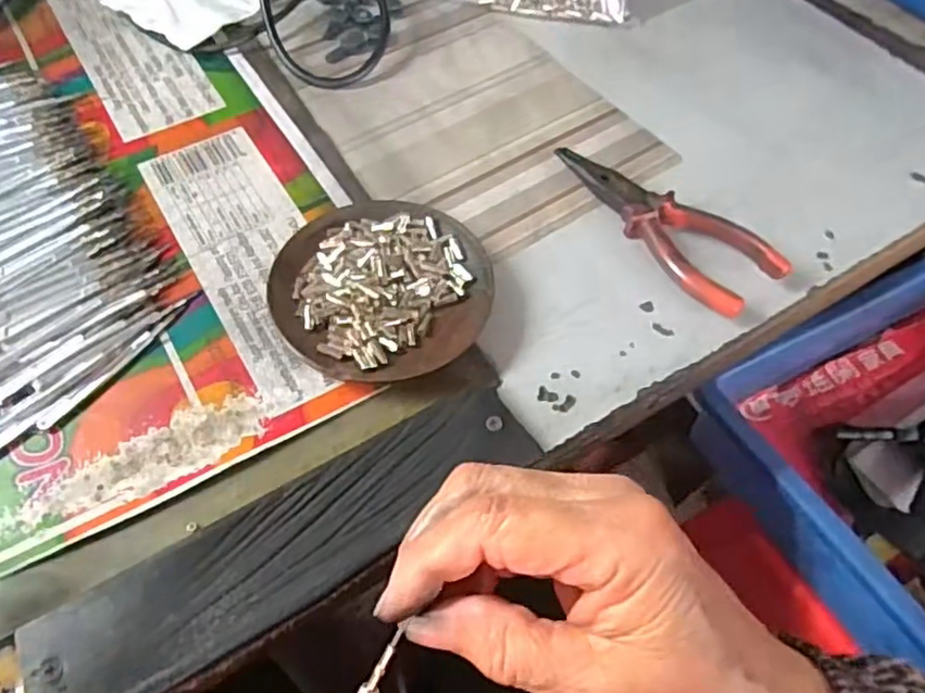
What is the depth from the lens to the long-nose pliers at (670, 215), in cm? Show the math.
Opposite edges: (555, 150), (792, 272)
Physical span across the view ≈ 15.5 cm
Apparent span = √((792 - 555)² + (272 - 150)²) = 267 px
Focal length ≈ 700 px
Distance = focal length × physical span / apparent span = 700 × 15.5 / 267 = 40.6 cm
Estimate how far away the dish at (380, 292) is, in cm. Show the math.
Opposite edges: (266, 292), (494, 292)
Physical span across the view ≈ 12.2 cm
Apparent span = 494 - 266 = 228 px
Distance = focal length × physical span / apparent span = 700 × 12.2 / 228 = 37.5 cm
